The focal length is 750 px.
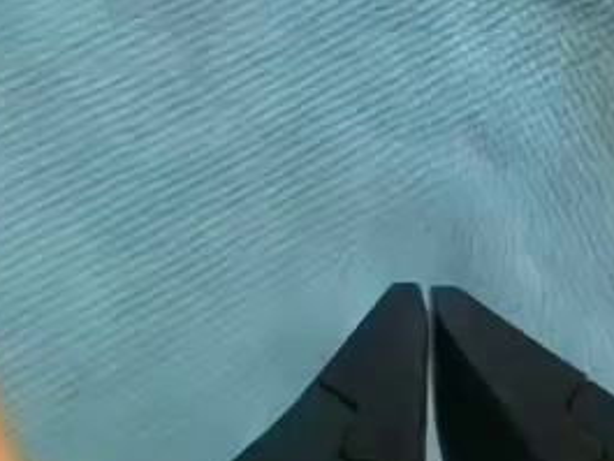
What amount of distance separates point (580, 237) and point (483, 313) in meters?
0.044

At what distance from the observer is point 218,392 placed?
143 millimetres

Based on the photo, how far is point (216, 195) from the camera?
13.8 cm

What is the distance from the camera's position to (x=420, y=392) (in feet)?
0.240

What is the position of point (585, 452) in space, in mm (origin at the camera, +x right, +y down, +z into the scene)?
(23, 18, 61)

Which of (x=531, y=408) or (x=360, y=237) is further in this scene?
(x=360, y=237)

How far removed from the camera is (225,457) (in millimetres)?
145

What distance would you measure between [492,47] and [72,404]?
0.331 ft

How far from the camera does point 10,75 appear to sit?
0.139 m

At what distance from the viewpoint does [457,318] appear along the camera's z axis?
0.091m

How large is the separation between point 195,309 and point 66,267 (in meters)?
0.025

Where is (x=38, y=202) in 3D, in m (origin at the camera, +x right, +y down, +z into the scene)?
(-0.048, -0.005, 0.142)

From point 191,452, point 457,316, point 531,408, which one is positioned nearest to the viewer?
point 531,408

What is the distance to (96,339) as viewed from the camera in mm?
145

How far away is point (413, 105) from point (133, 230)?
5.5 cm

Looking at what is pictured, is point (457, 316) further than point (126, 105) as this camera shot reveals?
No

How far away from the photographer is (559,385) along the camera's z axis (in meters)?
0.073

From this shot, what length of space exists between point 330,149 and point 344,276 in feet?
0.076

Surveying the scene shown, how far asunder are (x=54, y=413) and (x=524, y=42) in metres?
0.110

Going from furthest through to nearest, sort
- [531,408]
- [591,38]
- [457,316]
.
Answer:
1. [591,38]
2. [457,316]
3. [531,408]

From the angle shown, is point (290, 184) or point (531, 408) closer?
point (531, 408)

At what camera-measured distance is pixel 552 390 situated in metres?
0.072

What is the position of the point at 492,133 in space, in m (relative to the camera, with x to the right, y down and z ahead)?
(0.032, -0.017, 0.128)
